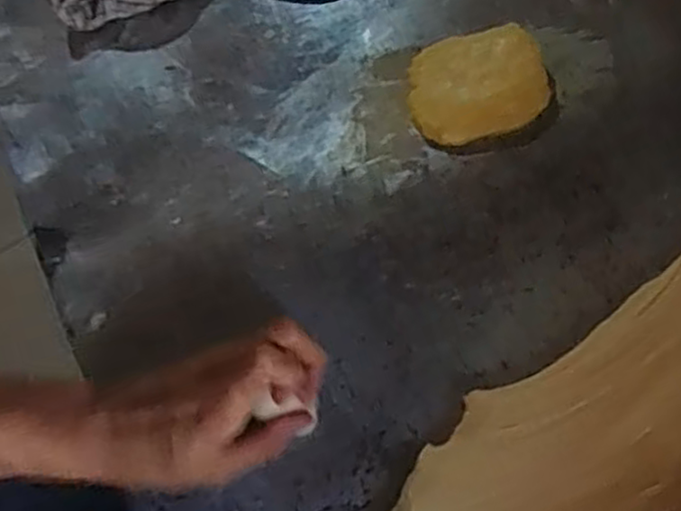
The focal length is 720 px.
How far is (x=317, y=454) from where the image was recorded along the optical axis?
489mm

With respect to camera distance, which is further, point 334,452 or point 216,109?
point 216,109

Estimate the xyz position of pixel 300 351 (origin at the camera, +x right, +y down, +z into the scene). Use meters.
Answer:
(-0.021, 0.055, 0.463)

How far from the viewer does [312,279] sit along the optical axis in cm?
52.1

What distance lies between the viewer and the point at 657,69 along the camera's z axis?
0.518 meters

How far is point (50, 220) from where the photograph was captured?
0.589 metres

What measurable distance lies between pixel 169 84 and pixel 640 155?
0.380 metres

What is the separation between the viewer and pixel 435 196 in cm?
51.9

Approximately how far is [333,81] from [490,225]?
0.180 meters

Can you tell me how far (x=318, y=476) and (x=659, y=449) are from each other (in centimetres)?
20.9

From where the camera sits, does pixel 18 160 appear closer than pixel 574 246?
No

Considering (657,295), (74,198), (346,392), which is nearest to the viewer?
(657,295)

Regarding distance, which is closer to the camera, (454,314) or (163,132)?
(454,314)

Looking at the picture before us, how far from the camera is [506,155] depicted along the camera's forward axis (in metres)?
0.512

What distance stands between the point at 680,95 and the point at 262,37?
34.5 centimetres

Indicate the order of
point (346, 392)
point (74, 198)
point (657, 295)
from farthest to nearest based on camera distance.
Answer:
point (74, 198) → point (346, 392) → point (657, 295)

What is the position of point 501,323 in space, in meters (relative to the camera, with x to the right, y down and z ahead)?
(0.108, 0.045, 0.482)

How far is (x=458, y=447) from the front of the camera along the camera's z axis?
1.495ft

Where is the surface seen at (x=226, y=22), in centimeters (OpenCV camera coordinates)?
(-9.5, -19.9, 62.2)

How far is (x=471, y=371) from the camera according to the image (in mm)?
478

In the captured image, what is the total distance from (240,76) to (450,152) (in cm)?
19.3

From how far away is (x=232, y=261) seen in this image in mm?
539

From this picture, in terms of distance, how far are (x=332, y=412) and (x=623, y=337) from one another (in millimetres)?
192
